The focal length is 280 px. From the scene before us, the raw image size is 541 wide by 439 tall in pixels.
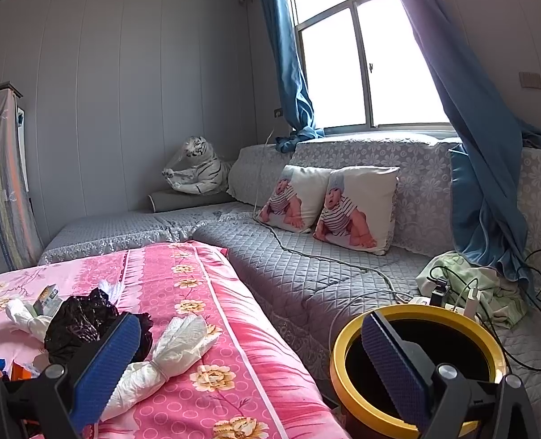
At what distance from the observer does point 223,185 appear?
2.40m

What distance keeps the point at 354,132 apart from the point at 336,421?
76.84 inches

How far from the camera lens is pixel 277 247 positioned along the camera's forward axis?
111.7 centimetres

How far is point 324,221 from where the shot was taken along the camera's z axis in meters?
1.23

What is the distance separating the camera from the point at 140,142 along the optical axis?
7.160 feet

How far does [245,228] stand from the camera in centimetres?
143.3

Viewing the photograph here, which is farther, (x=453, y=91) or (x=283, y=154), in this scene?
(x=283, y=154)

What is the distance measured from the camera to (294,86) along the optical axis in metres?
1.92

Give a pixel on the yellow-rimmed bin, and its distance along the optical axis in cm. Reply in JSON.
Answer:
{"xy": [342, 385], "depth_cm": 27.4}

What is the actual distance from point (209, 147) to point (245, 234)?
1.26 metres

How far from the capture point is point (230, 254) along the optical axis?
1.10 meters

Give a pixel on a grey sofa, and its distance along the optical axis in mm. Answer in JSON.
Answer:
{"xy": [320, 271], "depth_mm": 848}

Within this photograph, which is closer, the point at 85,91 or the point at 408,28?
the point at 408,28

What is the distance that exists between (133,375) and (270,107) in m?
2.61

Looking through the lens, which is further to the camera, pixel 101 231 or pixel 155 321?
pixel 101 231

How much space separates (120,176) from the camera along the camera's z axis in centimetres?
213.4

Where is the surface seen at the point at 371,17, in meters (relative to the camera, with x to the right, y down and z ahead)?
(0.762, -1.489, 1.505)

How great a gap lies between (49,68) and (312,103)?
239.8 centimetres

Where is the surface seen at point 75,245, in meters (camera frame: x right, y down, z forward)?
(-1.072, 0.131, 1.235)
